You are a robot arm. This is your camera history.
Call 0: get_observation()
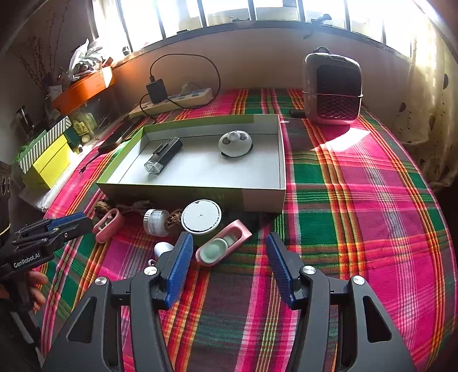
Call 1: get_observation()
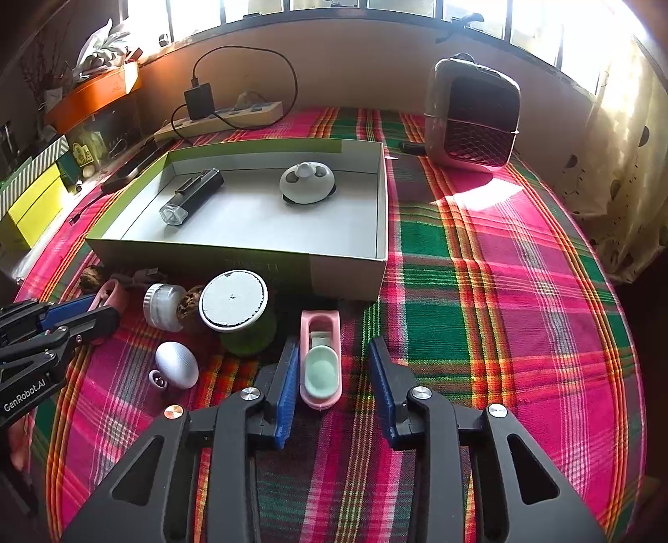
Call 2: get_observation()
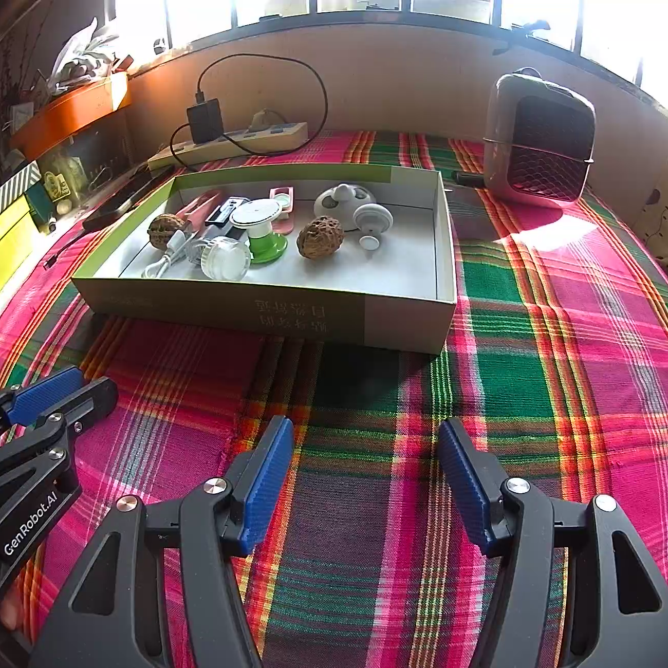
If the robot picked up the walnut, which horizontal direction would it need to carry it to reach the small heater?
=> right
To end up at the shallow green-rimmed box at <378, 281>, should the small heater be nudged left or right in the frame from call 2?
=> left
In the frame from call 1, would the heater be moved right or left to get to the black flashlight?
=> left
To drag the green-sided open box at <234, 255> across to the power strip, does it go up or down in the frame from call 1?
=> up
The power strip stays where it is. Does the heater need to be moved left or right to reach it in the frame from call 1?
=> left
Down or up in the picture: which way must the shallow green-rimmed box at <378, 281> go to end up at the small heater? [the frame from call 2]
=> up
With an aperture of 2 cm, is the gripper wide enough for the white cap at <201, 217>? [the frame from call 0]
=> No
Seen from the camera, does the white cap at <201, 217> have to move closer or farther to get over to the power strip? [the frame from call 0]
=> farther
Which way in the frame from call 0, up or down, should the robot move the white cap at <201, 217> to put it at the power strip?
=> up
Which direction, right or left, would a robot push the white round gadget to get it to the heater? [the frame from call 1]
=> right
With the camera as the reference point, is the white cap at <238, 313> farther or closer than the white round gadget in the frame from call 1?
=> closer
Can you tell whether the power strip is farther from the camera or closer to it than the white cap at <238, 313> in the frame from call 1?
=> farther
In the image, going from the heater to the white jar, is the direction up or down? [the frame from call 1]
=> down
